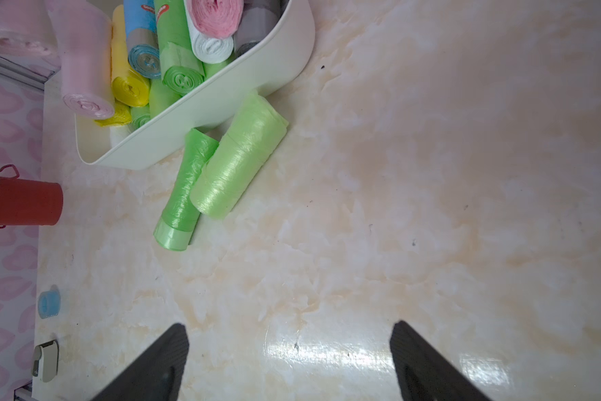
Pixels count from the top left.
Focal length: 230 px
If I add a logo on one half, which half keeps it off the light green roll @ (182, 67), right or left?
Answer:
right
Would cropping away the left half of the photo leave the pale green roll @ (141, 115) in it?
Answer:
no
Scanning the photo from its left edge to its right, does the centre come after or before the light green roll @ (182, 67)?
Answer:
after
